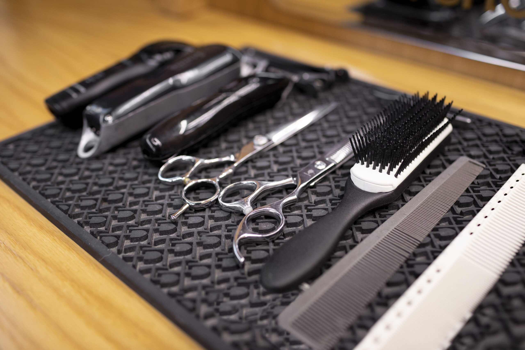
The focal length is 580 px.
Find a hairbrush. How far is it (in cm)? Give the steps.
Pixel: (366, 183)
Endpoints: (270, 290), (443, 97)
Size in pixels = sqrt((443 - 270)**2 + (290 - 97)**2) = 259 px
Actual size ~ 17.7 cm
Depth = focal length * actual size / size in pixels = 580 * 17.7 / 259 = 39.6 cm
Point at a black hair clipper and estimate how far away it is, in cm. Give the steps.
Pixel: (156, 96)
Endpoints: (80, 139), (237, 51)
Size in pixels = sqrt((237 - 80)**2 + (139 - 51)**2) = 180 px
Actual size ~ 15.3 cm
Depth = focal length * actual size / size in pixels = 580 * 15.3 / 180 = 49.3 cm
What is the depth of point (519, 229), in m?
0.381
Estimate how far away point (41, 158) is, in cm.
48.0
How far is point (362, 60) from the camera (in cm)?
62.8
